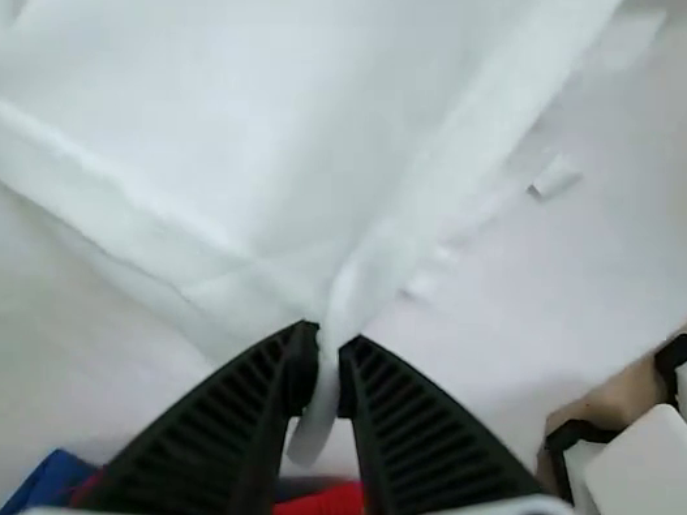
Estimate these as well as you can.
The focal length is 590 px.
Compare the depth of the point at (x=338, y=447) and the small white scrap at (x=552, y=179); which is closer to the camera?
The small white scrap at (x=552, y=179)
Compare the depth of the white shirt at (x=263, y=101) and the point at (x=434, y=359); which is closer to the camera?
The white shirt at (x=263, y=101)
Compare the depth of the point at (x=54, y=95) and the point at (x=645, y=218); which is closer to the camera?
The point at (x=54, y=95)
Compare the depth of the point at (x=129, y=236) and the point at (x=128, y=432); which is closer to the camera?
The point at (x=129, y=236)
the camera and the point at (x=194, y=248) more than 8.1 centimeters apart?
Yes
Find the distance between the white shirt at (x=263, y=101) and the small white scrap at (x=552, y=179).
~9.3 centimeters
